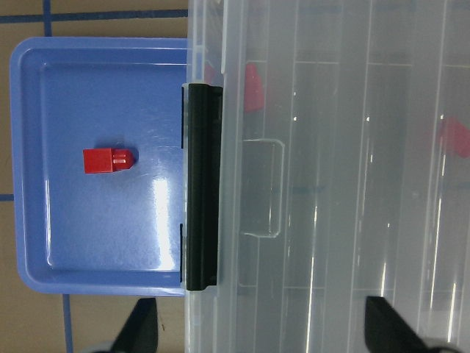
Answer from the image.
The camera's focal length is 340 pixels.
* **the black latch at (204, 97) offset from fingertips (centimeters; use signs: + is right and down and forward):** [-4, -11, 14]
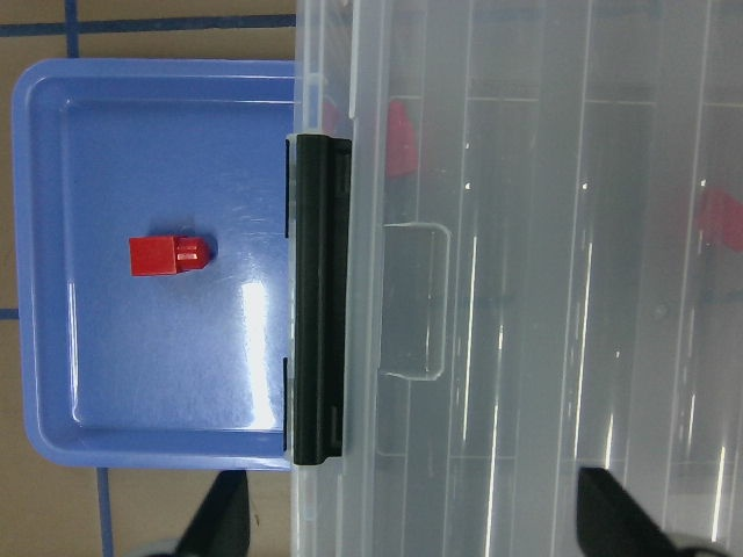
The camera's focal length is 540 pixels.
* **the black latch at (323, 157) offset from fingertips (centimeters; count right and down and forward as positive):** [-4, -11, 13]
